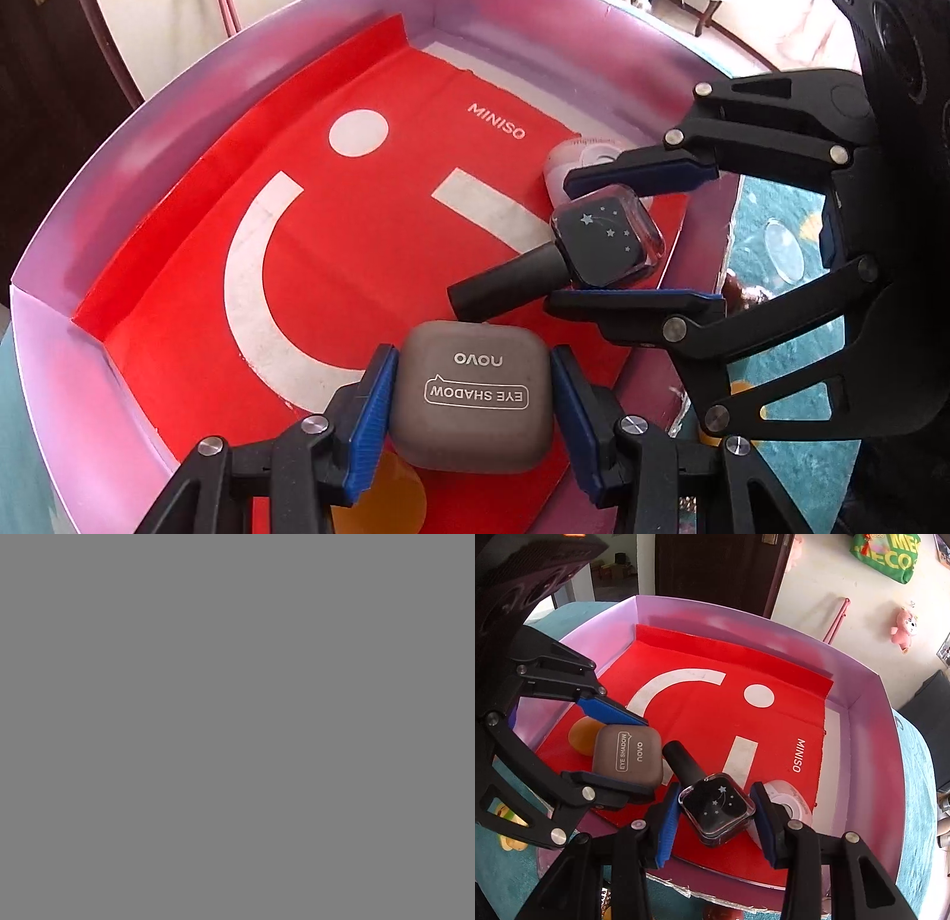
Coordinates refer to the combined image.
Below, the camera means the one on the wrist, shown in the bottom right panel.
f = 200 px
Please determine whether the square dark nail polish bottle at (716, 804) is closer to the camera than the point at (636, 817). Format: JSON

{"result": true}

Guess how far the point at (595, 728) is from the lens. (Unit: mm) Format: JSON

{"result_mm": 147}

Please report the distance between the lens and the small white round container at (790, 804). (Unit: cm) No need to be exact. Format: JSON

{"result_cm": 12}

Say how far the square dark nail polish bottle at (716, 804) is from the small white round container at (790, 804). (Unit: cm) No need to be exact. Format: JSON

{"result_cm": 5}

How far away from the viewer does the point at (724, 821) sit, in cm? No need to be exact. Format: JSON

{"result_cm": 9}

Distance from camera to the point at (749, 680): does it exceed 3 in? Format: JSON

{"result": true}

